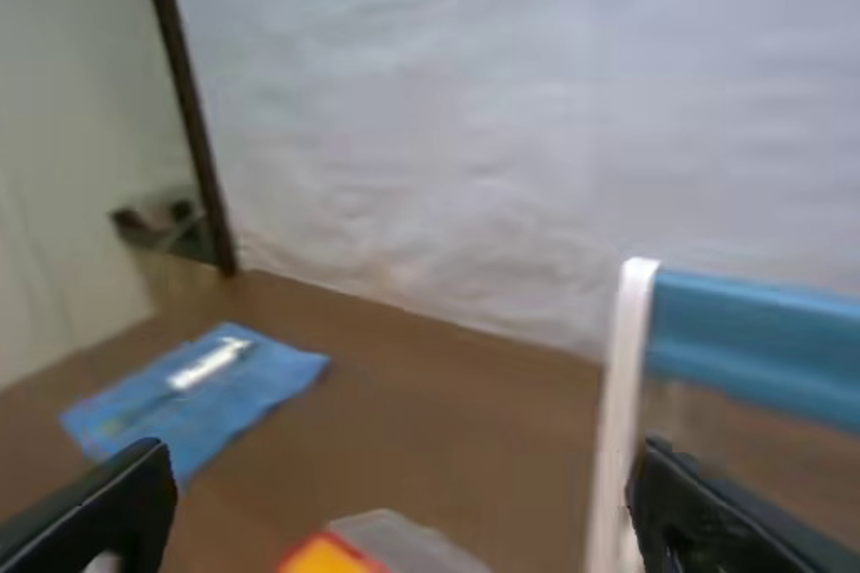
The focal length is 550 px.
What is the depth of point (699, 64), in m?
0.54
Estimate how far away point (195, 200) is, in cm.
165.1
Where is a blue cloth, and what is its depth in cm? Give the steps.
Location: (827, 357)
Endpoints: (789, 410), (810, 293)
Apparent span = √((810 - 789)² + (410 - 293)²) = 119 px
True span ≈ 6.8 cm
Distance = focal length · true span / apparent span = 550 · 6.8 / 119 = 31.4 cm
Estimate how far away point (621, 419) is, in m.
0.38
